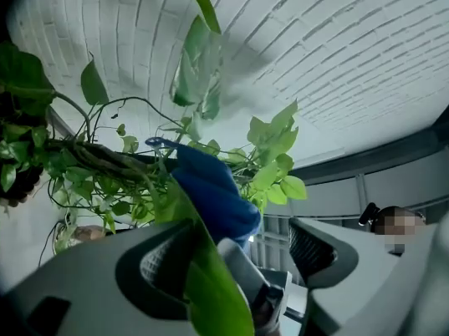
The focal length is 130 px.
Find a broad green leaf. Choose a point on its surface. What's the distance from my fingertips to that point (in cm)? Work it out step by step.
Where the fingertips would meet: pixel (252, 217), depth ≈ 11.0 cm
Broad green leaf: pixel (293, 187), depth ≈ 65.3 cm
Forward = object depth - fingertip depth = 65.3 - 11.0 = 54.3 cm
Right of the fingertips ≈ 26.5 cm
Down from the fingertips ≈ 9.9 cm
Distance = √(forward² + right² + down²) = √(54.3² + 26.5² + 9.9²) = 61.2 cm
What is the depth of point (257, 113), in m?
0.701
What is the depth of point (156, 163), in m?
0.356
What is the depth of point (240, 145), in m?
1.112
